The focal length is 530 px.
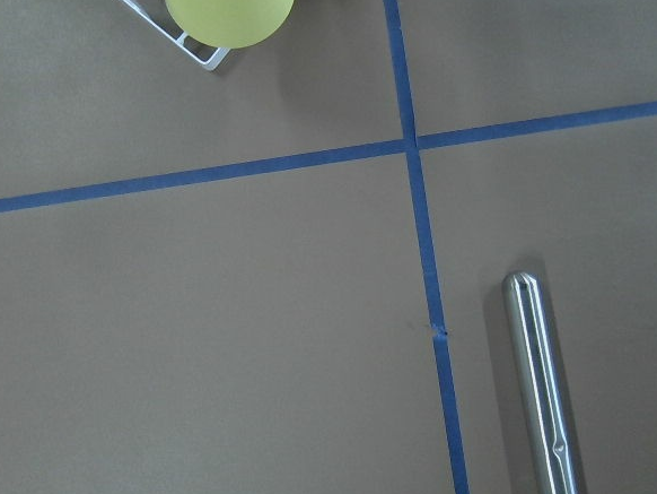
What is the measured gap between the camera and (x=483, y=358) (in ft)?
1.221

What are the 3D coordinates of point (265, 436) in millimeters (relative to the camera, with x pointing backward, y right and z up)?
(-378, -45, -137)

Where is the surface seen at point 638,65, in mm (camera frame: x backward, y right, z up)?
(-370, 219, 128)

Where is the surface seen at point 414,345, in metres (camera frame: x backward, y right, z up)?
(-0.374, 0.062, -0.070)

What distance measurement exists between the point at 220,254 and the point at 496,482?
0.834ft

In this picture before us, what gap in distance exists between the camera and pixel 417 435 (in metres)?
0.374

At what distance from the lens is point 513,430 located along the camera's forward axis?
0.370 m

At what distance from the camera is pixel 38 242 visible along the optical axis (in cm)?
38.5

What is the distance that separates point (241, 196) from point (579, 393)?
27.9cm

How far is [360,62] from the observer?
37.7cm

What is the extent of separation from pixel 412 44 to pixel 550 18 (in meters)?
0.099

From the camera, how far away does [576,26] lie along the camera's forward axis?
371mm

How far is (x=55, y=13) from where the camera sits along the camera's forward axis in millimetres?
386

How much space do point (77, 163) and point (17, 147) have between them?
47 millimetres

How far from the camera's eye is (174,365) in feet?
1.248

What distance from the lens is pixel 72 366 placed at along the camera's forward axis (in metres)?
0.383

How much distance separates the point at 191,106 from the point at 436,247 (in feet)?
0.668

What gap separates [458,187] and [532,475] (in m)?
0.210
